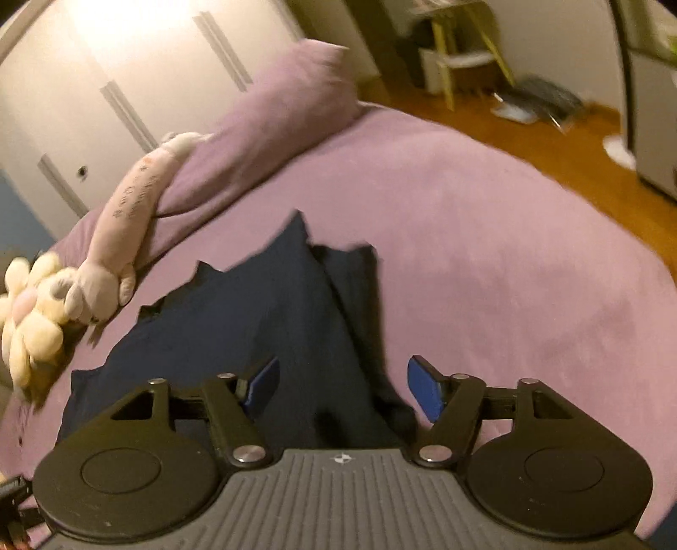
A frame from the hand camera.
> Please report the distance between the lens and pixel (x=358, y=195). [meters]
0.449 meters
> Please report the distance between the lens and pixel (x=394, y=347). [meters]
0.253 meters
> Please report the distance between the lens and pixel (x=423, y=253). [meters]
0.302 meters
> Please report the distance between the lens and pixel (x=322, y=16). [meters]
2.581 meters
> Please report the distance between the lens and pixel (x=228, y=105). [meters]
1.815 meters
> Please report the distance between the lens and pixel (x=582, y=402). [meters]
0.156 meters
